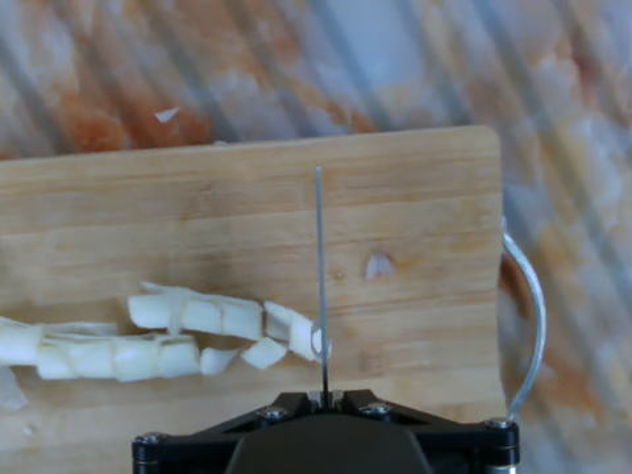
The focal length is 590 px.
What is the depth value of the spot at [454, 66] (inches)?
Its depth is about 13.4 in.
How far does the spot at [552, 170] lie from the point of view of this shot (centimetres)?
Depth: 35.2 cm.
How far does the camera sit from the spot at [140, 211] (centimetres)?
Roughly 32.4 cm from the viewpoint.
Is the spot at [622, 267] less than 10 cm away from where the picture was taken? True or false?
false
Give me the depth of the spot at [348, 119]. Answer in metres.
Maybe 0.341 m.
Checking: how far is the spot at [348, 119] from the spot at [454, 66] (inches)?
roughly 2.7 in
